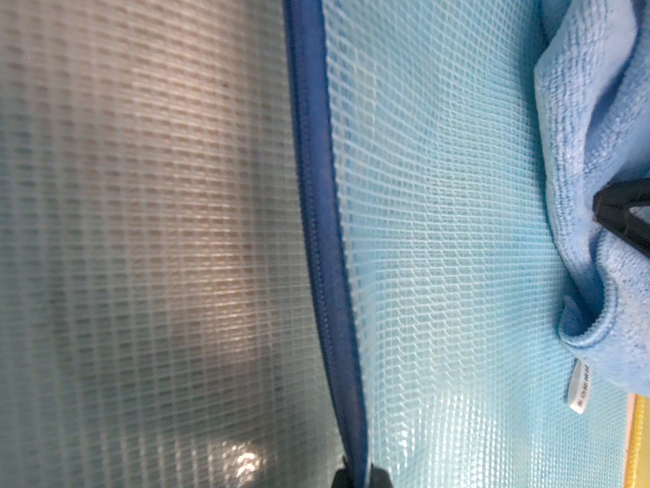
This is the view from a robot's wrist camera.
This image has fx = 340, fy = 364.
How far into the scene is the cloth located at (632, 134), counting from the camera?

120 millimeters

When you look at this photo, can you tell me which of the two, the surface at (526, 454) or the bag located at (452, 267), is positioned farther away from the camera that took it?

The surface at (526, 454)

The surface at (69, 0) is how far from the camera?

73 millimeters

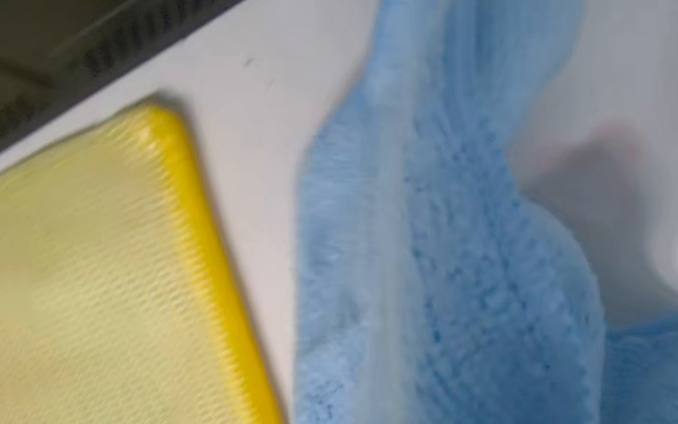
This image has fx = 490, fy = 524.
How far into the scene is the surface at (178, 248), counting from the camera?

211 millimeters

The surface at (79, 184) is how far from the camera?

226 millimeters

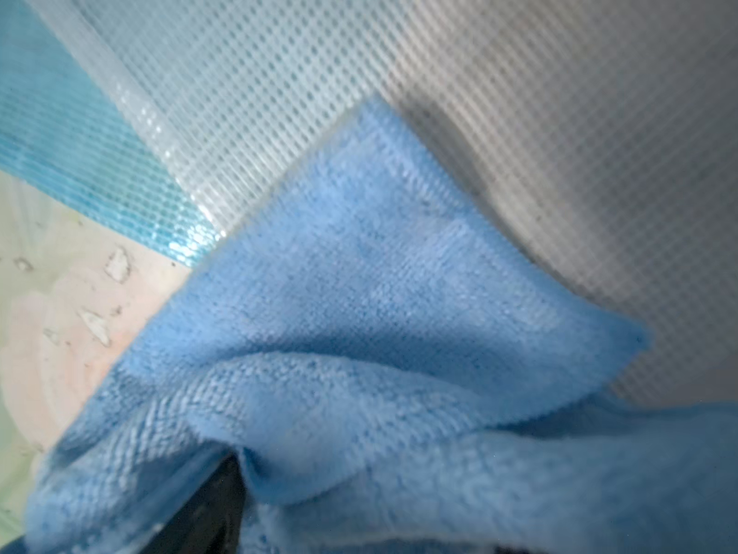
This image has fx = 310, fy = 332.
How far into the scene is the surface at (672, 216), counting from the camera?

81 millimeters

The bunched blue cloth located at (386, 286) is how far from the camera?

79 millimeters

